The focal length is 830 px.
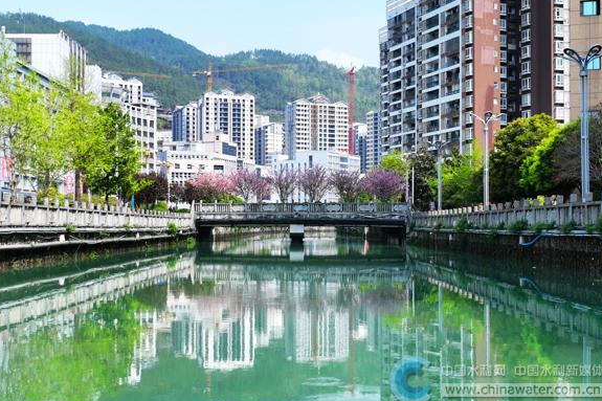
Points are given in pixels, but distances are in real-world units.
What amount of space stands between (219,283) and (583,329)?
56.4 ft

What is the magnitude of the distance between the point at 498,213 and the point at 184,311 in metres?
25.3

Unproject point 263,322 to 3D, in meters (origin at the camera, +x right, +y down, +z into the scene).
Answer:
(-0.89, 2.89, 19.60)

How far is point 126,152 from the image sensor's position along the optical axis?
55.6 metres

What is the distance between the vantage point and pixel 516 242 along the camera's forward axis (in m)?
40.1

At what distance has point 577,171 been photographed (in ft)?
151

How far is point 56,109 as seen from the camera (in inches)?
1864

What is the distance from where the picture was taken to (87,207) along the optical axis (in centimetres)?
4472

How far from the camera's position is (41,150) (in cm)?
4220

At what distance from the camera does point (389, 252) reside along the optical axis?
6230 cm

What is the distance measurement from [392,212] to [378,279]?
123 ft

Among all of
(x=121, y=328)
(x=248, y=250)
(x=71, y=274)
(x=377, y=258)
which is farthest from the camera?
(x=248, y=250)

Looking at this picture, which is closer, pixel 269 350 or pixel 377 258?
pixel 269 350

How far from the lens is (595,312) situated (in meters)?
20.8

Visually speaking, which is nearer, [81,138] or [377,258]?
[81,138]

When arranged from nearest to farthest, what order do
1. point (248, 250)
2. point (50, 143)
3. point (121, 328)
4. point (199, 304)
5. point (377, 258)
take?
point (121, 328) < point (199, 304) < point (50, 143) < point (377, 258) < point (248, 250)

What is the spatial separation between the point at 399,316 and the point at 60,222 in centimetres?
2235

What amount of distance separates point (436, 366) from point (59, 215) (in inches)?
1118

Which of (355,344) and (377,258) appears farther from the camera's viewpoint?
(377,258)

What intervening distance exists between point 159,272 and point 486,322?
20600 mm

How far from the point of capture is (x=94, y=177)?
5402 cm

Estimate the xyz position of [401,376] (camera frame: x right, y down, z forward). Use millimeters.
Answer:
(1595, 2790, 13177)

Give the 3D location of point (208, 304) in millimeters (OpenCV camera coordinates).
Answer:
(-2672, 3006, 24123)
